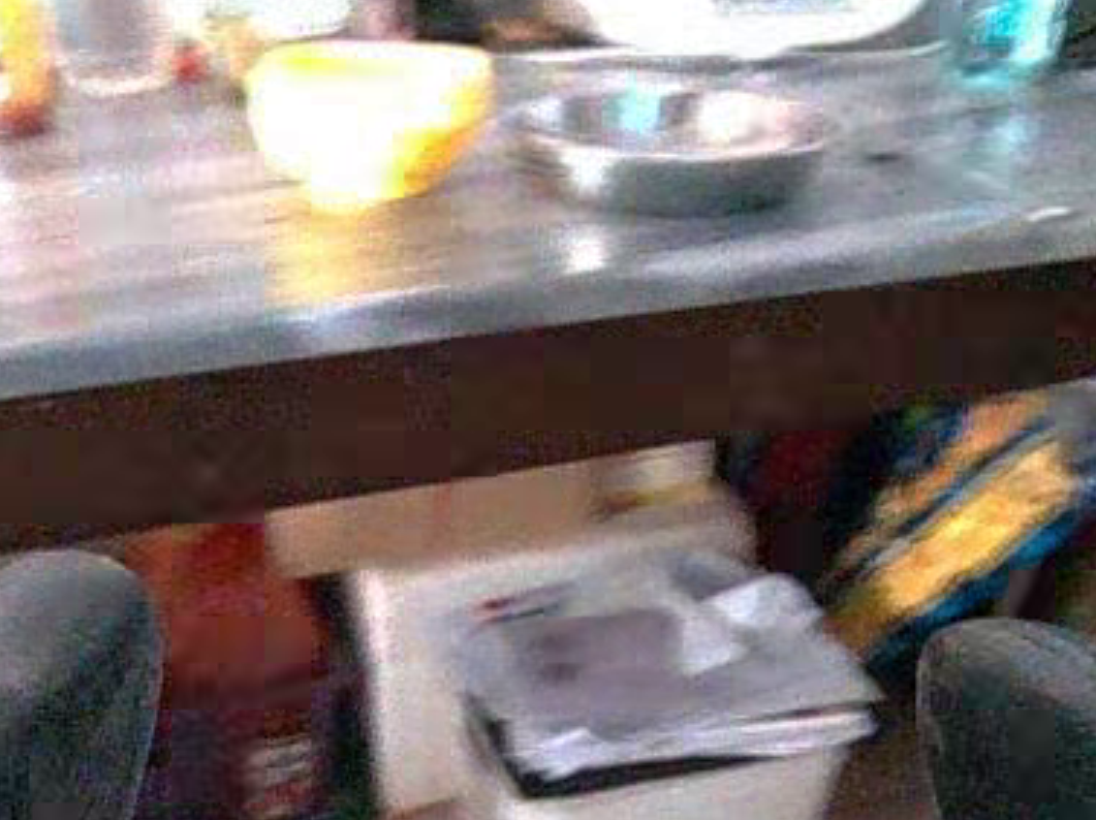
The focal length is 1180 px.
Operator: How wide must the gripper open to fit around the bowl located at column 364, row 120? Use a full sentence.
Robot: To grasp the bowl located at column 364, row 120, the gripper must open about 0.106 m.
